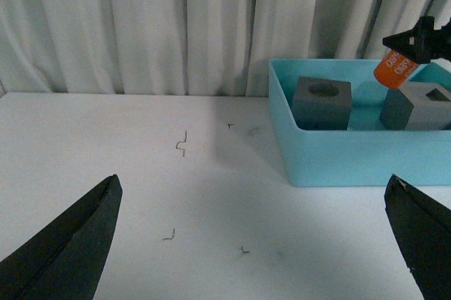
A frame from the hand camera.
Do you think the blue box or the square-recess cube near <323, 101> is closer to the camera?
Depth-wise, of the blue box and the square-recess cube near <323, 101>, the nearer is the blue box.
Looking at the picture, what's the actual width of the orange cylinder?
Measured across, the orange cylinder comes to 3.8 cm.
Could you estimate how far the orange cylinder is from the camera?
The estimated depth of the orange cylinder from the camera is 41.4 cm.
